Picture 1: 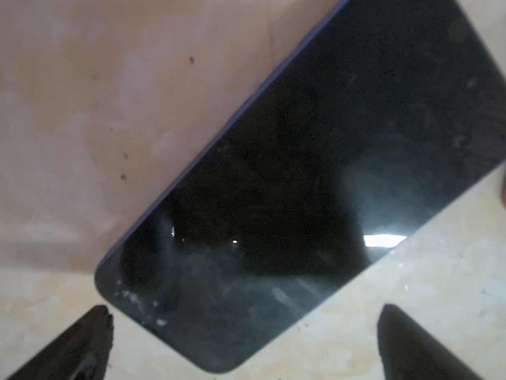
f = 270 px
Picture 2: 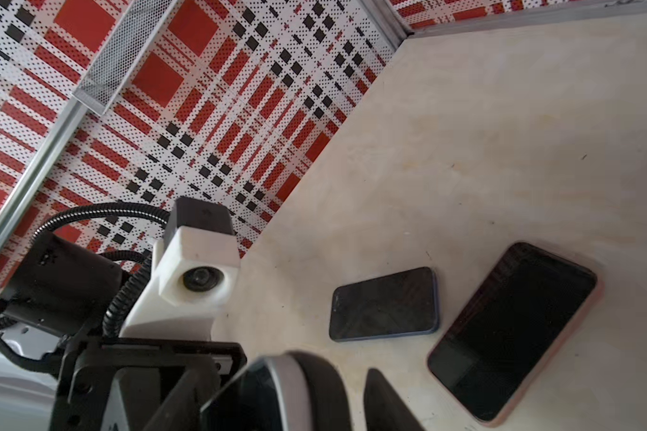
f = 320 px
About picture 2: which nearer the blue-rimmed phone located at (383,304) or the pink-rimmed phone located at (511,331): The pink-rimmed phone.
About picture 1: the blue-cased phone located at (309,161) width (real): 2.9 in.
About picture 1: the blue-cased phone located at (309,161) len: 5.8 in.
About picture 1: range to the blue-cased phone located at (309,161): 3.6 in.
